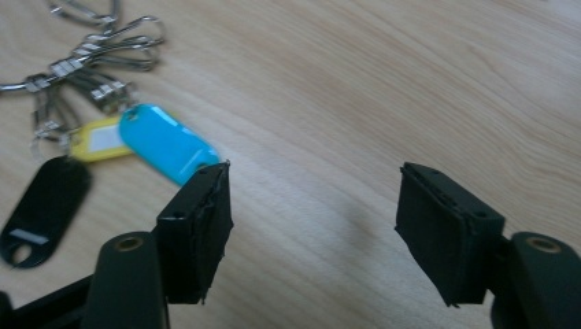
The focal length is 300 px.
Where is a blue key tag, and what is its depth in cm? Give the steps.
Pixel: (162, 140)
Opposite edges: (151, 165), (181, 124)
Size in the image = √((181 − 151)² + (165 − 124)²) = 51 px
Real size ≈ 2.2 cm
Depth = focal length × real size ÷ size in the image = 300 × 2.2 ÷ 51 = 12.9 cm
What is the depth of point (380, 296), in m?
0.12
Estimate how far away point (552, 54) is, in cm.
16.3
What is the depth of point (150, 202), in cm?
12.7
